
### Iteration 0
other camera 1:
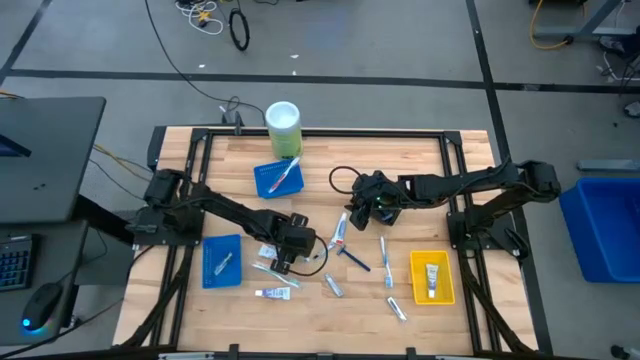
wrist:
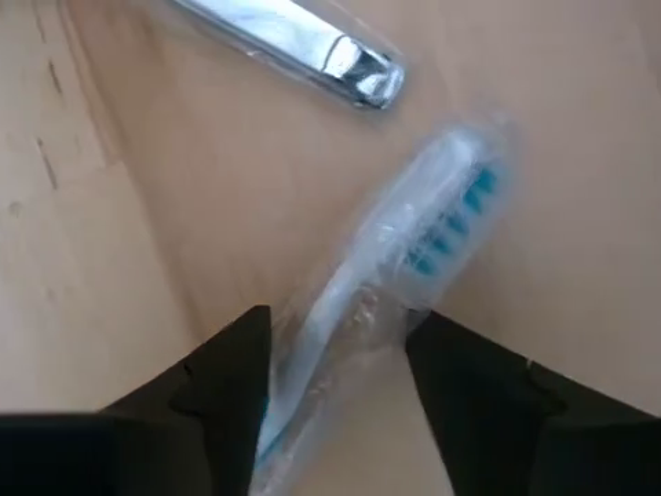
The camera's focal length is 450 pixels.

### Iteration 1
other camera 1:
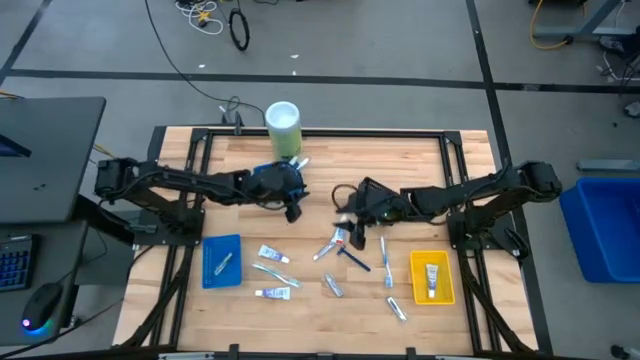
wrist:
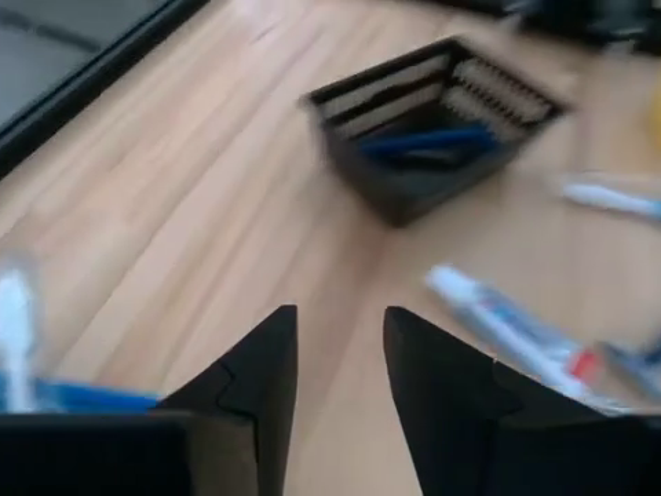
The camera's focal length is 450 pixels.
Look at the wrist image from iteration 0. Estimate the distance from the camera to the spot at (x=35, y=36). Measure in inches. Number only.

3.6

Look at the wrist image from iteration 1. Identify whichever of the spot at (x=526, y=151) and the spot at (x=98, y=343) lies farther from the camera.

spot at (x=526, y=151)

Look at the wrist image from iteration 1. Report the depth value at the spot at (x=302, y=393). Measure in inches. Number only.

9.3

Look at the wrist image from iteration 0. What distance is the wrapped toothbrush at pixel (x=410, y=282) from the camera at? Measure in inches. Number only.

3.5

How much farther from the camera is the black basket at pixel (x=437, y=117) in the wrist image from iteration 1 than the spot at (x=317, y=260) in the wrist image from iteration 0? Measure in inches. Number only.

11.4

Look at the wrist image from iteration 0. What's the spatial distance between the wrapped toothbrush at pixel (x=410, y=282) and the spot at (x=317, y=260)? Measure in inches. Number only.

0.7

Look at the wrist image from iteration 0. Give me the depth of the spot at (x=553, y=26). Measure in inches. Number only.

3.5

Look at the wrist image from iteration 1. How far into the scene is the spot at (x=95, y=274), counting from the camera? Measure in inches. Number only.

10.5

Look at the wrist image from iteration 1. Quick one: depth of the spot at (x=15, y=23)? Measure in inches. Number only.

74.9

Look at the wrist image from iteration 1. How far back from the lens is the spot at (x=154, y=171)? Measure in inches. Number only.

12.7

